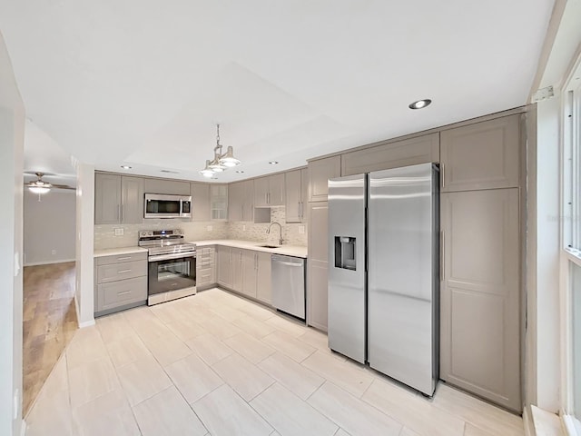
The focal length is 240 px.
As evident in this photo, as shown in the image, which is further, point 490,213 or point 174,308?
point 174,308

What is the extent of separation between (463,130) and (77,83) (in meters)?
2.75

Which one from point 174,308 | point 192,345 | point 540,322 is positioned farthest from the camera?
point 174,308

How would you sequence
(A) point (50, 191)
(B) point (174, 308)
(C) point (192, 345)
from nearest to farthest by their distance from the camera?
(C) point (192, 345), (B) point (174, 308), (A) point (50, 191)

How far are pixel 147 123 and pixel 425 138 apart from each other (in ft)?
7.99

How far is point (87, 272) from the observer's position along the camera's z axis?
3.21 metres

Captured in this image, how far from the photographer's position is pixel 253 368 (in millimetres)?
2299

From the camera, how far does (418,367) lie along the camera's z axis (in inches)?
77.3

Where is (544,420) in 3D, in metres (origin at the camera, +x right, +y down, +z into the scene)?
(1.44, 1.15, 1.34)

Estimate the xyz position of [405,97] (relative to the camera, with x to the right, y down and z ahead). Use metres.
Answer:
(0.76, -0.80, 1.56)

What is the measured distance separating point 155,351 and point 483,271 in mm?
3271

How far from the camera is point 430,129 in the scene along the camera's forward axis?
6.97 ft

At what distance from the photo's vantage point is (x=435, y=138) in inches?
83.0

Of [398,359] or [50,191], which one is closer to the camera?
[398,359]

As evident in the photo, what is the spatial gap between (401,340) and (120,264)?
12.8 feet

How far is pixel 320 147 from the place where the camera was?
2.65 metres

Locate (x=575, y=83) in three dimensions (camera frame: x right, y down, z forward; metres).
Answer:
(1.43, -0.68, 1.18)

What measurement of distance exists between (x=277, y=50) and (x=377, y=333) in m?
2.36

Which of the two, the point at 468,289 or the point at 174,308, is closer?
the point at 468,289

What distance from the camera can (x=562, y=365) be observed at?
52.4 inches

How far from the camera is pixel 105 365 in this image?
7.65ft

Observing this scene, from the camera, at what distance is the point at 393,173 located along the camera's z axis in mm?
2117

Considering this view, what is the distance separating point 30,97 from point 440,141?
3055 millimetres
